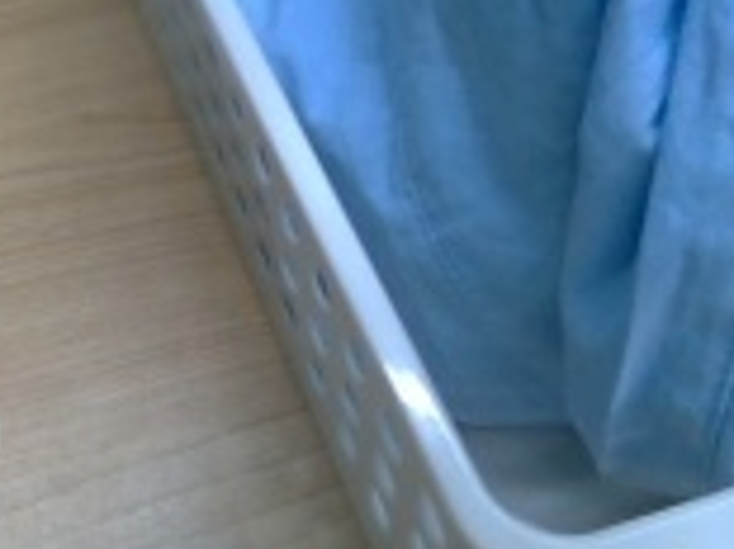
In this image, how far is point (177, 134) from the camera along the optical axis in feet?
0.87

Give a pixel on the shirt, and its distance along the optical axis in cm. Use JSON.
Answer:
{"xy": [646, 54], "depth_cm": 14.1}

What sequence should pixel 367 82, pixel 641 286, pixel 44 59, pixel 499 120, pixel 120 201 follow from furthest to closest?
1. pixel 44 59
2. pixel 120 201
3. pixel 367 82
4. pixel 499 120
5. pixel 641 286

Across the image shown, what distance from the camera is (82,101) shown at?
0.882 feet

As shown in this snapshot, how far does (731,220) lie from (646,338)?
2.1cm

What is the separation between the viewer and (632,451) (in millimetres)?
166

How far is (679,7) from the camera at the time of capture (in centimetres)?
14.3

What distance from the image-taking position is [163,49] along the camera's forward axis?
0.27 m

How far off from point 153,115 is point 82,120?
18 millimetres

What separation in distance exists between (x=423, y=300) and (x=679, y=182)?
0.06 meters

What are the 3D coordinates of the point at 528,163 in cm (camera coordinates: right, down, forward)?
(2.6, -1.8, 16.5)

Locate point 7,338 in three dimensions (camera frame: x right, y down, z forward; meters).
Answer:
(-0.080, 0.014, 0.226)

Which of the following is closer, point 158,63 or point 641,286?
point 641,286

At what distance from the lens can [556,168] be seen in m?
0.16

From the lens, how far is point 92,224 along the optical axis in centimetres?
24.6

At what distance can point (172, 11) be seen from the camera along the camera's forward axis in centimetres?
22.8

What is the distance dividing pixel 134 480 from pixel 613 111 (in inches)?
4.89

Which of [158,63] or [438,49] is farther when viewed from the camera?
[158,63]
